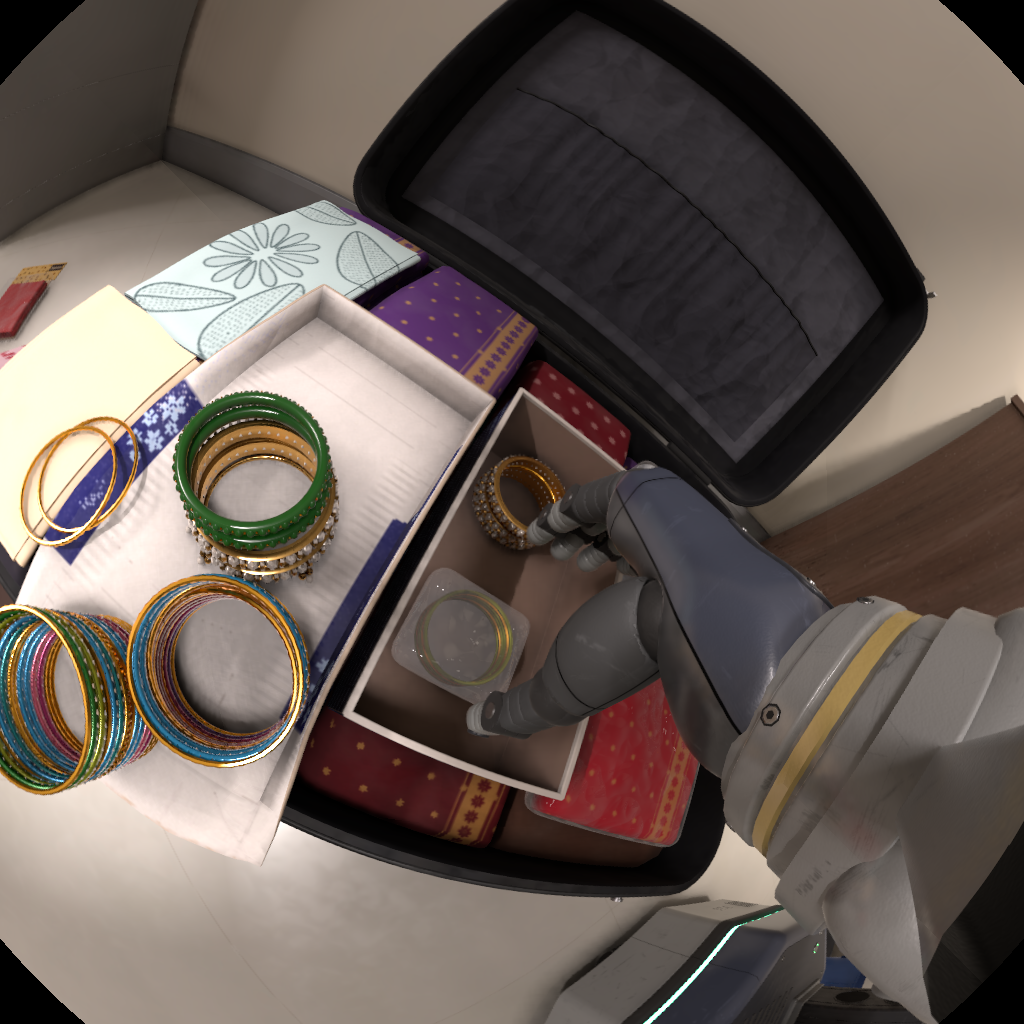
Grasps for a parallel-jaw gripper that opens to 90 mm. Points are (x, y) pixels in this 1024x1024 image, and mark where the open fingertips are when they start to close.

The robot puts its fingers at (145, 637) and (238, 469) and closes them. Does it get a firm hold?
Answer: No

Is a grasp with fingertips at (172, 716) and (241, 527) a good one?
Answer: No

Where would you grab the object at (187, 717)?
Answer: [[217, 779], [246, 569]]

